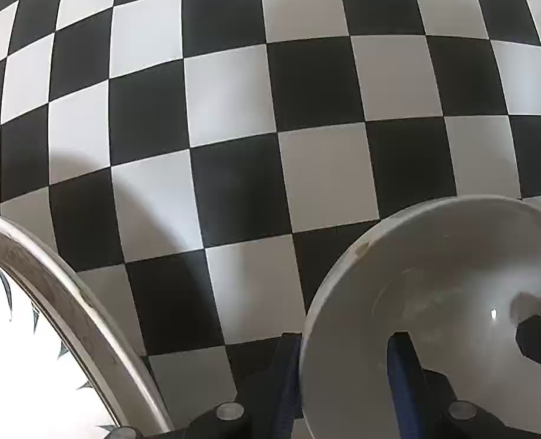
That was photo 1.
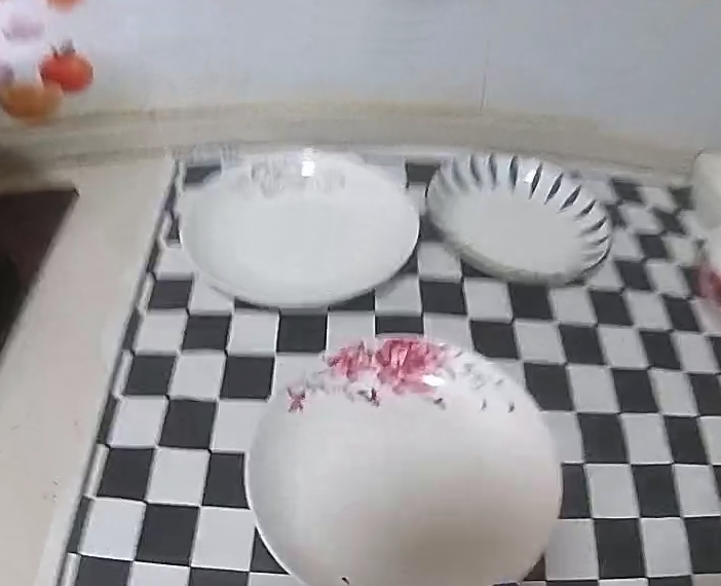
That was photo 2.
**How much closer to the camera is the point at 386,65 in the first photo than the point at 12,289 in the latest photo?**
37.7 centimetres

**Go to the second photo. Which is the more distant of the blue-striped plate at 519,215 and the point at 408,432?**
The blue-striped plate at 519,215

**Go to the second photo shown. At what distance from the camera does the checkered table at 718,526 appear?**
About 38.5 centimetres

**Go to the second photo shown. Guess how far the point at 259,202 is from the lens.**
About 60.3 centimetres

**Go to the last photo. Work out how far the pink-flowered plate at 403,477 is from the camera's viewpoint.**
About 40.1 centimetres

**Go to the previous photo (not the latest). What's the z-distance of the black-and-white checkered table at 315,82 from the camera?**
About 13.9 centimetres

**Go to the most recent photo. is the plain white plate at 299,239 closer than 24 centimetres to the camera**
No

